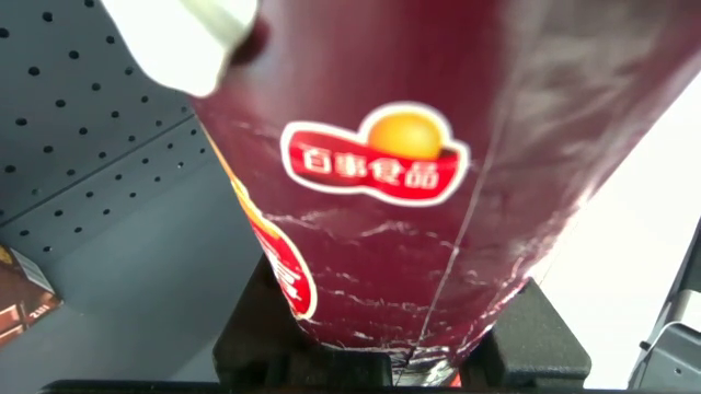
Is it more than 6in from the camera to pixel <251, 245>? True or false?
true
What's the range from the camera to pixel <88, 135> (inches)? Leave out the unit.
10.3
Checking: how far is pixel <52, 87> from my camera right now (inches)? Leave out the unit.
9.0
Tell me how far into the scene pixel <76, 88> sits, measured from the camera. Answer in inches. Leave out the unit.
9.4
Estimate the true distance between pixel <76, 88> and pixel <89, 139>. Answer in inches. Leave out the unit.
1.6
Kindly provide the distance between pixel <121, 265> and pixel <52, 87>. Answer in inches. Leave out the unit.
5.5
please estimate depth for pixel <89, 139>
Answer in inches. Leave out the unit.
10.3
